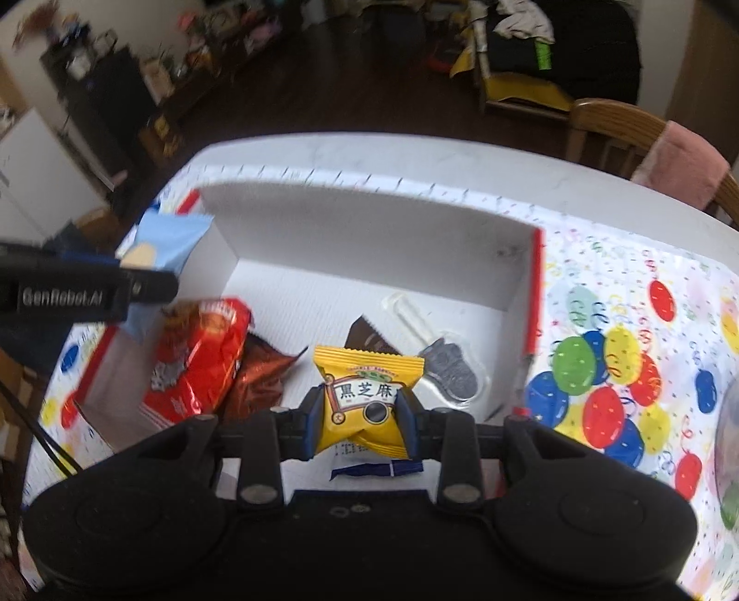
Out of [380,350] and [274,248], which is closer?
[380,350]

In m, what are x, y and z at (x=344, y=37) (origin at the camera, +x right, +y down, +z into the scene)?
(-0.177, -2.770, 2.616)

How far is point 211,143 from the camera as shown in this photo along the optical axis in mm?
1870

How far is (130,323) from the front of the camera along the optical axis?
157 millimetres

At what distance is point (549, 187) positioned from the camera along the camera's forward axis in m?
0.348

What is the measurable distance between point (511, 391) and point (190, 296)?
0.275 m

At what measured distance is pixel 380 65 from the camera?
209.9cm

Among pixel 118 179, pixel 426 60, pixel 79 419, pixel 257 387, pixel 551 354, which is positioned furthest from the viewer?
pixel 426 60

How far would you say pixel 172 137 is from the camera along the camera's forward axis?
1815 mm

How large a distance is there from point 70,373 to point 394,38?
3.479 m

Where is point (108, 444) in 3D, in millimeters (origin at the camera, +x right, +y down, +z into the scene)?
(-156, 80, 157)

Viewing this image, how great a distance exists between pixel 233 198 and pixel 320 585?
0.289m

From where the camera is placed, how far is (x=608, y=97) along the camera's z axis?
1.103 metres

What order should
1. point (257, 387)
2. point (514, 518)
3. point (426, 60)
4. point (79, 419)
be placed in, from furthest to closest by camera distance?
point (426, 60), point (79, 419), point (257, 387), point (514, 518)

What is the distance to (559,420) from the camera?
0.232m

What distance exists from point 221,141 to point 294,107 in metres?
0.519

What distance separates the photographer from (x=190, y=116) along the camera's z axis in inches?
85.23

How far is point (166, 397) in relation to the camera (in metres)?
0.207

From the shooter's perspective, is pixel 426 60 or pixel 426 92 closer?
pixel 426 92

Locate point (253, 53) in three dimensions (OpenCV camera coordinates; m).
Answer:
(-1.038, -2.480, 2.455)

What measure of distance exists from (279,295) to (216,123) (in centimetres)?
235.3

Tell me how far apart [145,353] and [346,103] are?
6.782 feet

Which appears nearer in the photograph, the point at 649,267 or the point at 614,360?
the point at 614,360
